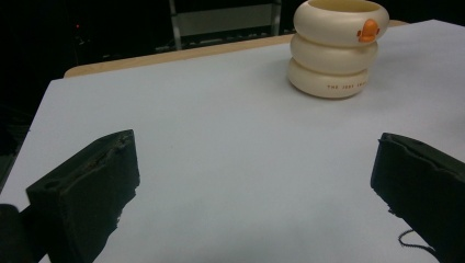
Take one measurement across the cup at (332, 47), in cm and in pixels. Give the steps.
True span: about 9.7 cm
Edge pixels: (291, 42), (377, 53)
Span in the image = sqrt((377 - 291)^2 + (53 - 42)^2) = 87 px
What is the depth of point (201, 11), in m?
1.598
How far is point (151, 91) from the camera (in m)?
0.314
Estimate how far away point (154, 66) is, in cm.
37.6
